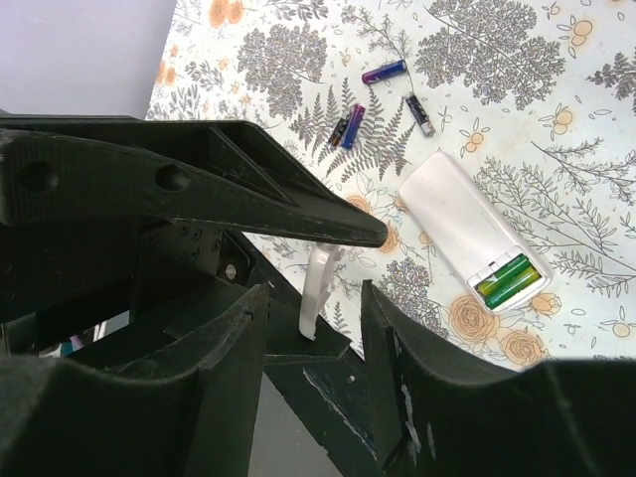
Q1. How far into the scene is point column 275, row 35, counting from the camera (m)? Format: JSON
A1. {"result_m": 0.458}

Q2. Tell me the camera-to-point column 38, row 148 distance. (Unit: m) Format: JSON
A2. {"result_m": 0.092}

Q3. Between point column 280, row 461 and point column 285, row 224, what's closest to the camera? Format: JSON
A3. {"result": "point column 285, row 224"}

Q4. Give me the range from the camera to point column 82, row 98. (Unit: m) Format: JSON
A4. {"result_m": 0.620}

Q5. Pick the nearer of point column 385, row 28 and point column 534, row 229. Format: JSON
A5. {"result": "point column 534, row 229"}

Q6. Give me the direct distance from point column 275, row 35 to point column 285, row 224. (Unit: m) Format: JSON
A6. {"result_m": 0.407}

